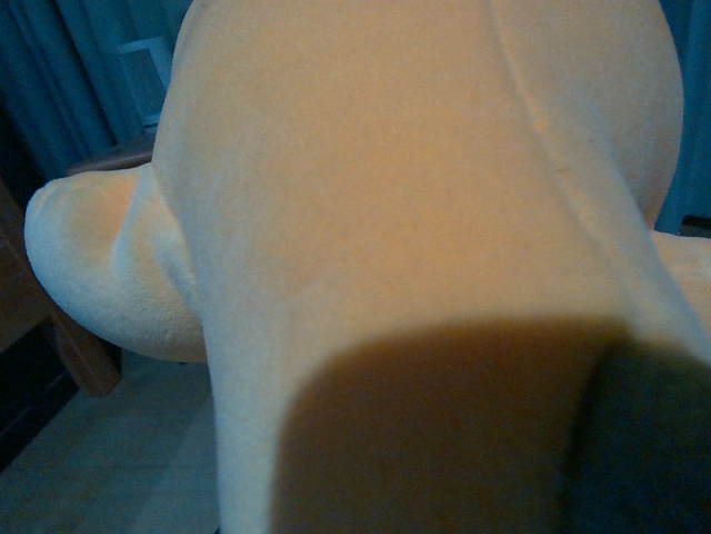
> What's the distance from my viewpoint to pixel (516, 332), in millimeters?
49 millimeters
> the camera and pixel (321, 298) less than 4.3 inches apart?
yes
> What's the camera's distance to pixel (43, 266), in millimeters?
94 millimeters
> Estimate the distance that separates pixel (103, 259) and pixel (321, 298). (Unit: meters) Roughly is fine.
0.07 meters
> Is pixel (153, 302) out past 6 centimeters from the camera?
yes
